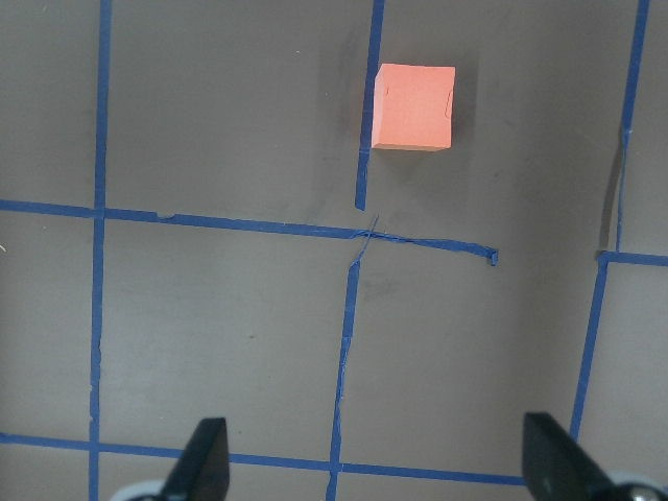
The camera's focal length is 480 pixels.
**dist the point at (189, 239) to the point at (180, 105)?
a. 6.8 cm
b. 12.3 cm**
b

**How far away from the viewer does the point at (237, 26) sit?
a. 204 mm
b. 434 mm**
b

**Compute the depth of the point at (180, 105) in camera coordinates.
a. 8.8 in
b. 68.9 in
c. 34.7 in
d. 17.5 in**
d

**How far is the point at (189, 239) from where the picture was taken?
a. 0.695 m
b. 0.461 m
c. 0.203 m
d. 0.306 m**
b

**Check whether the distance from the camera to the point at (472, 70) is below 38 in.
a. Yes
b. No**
a

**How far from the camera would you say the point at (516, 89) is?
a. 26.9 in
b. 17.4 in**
b

